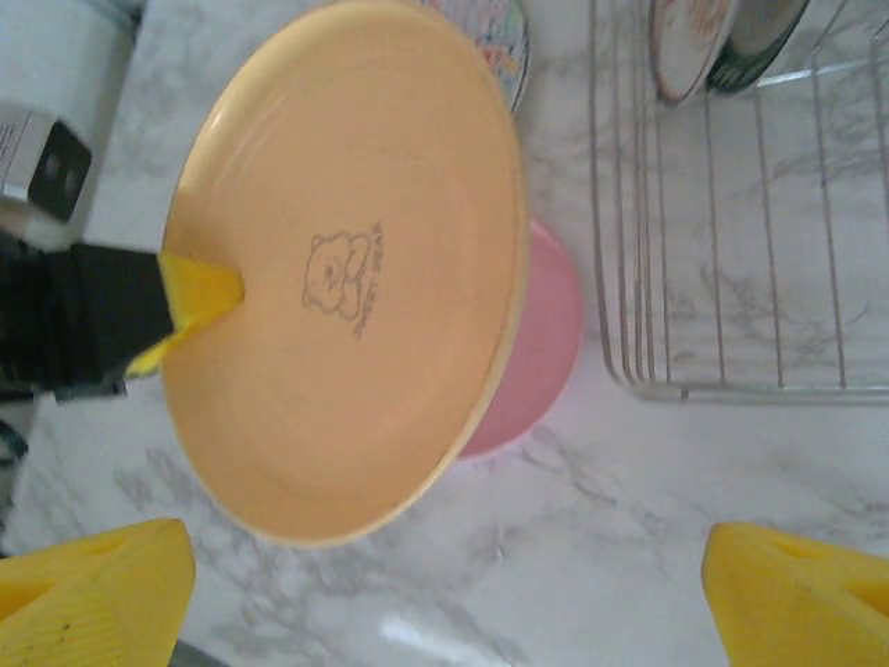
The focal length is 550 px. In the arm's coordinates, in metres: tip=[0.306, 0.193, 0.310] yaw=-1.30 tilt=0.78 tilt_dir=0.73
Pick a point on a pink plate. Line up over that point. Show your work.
Pink plate: at (550, 327)
Spot straight below the gripper: (632, 496)
Offset right in the picture: about -0.044 m
Offset up in the picture: about 0.114 m
Picture right, in the arm's axes = (cos(yaw), sin(yaw)) = (cos(-1.30), sin(-1.30)) = (0.267, -0.964)
Picture up, in the arm's axes = (-sin(yaw), cos(yaw)) = (0.964, 0.267)
Move = offset right * picture right + offset up * picture up = -0.044 * (0.267, -0.964) + 0.114 * (0.964, 0.267) = (0.098, 0.073) m
New position = tip + move = (0.306, 0.193) + (0.098, 0.073) = (0.404, 0.266) m
Distance to move = sqrt(0.098^2 + 0.073^2) = 0.122 m
Lined up before moving (within 0.02 m)? 0.122 >= 0.02, so no
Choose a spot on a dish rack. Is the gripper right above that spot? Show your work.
Dish rack: at (742, 204)
Spot straight below the gripper: (632, 496)
Offset right in the picture: about 0.086 m
Offset up in the picture: about 0.186 m
Picture right, in the arm's axes = (cos(yaw), sin(yaw)) = (cos(-1.30), sin(-1.30)) = (0.267, -0.964)
Picture up, in the arm's axes = (-sin(yaw), cos(yaw)) = (0.964, 0.267)
Move = offset right * picture right + offset up * picture up = 0.086 * (0.267, -0.964) + 0.186 * (0.964, 0.267) = (0.202, -0.033) m
New position = tip + move = (0.306, 0.193) + (0.202, -0.033) = (0.508, 0.160) m
Distance to move = sqrt(0.202^2 + (-0.033)^2) = 0.205 m
Lined up (within 0.02 m)? 0.205 >= 0.02, so no
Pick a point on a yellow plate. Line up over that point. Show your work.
Yellow plate: at (353, 179)
Spot straight below the gripper: (632, 496)
Offset right in the picture: about -0.074 m
Offset up in the picture: about 0.127 m
Picture right, in the arm's axes = (cos(yaw), sin(yaw)) = (cos(-1.30), sin(-1.30)) = (0.267, -0.964)
Picture up, in the arm's axes = (-sin(yaw), cos(yaw)) = (0.964, 0.267)
Move = offset right * picture right + offset up * picture up = -0.074 * (0.267, -0.964) + 0.127 * (0.964, 0.267) = (0.103, 0.105) m
New position = tip + move = (0.306, 0.193) + (0.103, 0.105) = (0.409, 0.298) m
Distance to move = sqrt(0.103^2 + 0.105^2) = 0.147 m
Lined up before moving (within 0.02 m)? 0.147 >= 0.02, so no
